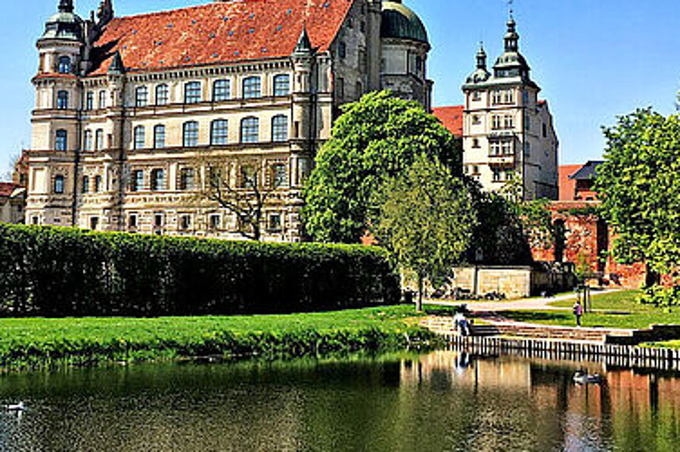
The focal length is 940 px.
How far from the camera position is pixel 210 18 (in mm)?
77919

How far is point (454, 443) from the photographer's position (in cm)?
1679

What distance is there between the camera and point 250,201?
69130 millimetres

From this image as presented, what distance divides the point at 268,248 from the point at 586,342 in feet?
56.5

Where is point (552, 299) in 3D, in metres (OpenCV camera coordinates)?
(12.57, 4.34, 56.63)

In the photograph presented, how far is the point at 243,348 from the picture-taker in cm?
3203

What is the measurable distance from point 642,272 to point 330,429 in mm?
52925

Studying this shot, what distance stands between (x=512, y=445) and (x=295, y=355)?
16850 mm

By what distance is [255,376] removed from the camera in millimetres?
25831

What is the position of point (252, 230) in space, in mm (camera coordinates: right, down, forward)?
(-6527, 334, 69415)

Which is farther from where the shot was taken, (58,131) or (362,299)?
(58,131)

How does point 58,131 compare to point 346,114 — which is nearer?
point 346,114

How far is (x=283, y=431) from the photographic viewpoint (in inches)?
687

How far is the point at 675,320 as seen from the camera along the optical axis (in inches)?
1655

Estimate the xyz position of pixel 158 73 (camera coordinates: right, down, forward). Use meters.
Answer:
(-14.58, -12.27, 74.29)

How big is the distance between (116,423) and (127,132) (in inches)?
2370

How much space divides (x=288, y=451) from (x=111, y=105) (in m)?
63.4

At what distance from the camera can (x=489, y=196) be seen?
222 ft

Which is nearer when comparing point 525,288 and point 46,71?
point 525,288

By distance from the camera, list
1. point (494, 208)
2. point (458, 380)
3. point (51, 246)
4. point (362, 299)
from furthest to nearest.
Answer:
point (494, 208)
point (362, 299)
point (51, 246)
point (458, 380)

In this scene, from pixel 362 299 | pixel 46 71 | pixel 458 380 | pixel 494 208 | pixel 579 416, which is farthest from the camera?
pixel 46 71

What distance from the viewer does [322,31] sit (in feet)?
233

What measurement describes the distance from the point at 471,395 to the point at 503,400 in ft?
3.33
